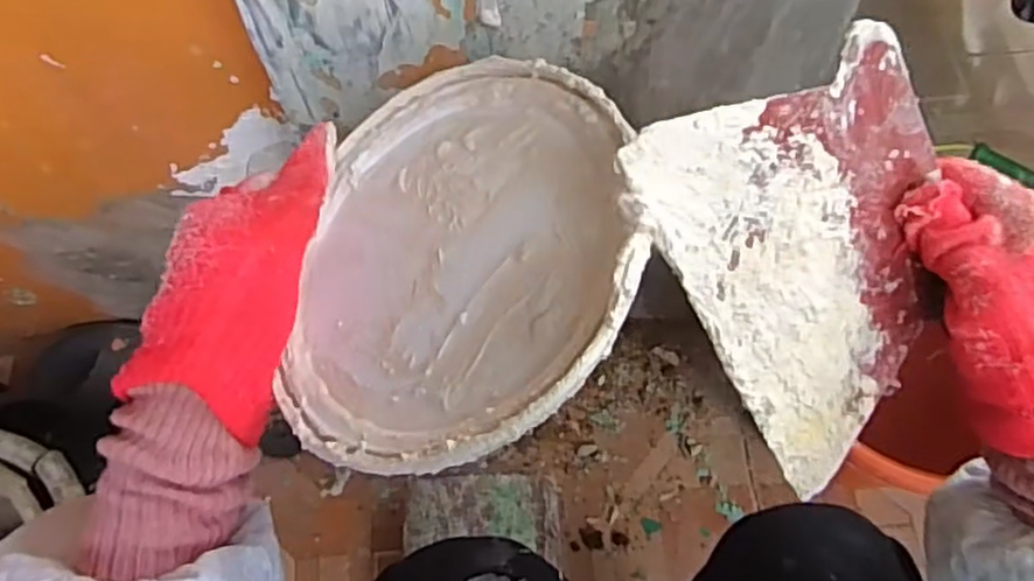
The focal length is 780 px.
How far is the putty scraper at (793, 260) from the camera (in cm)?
30.9
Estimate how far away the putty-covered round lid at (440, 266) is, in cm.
31.6
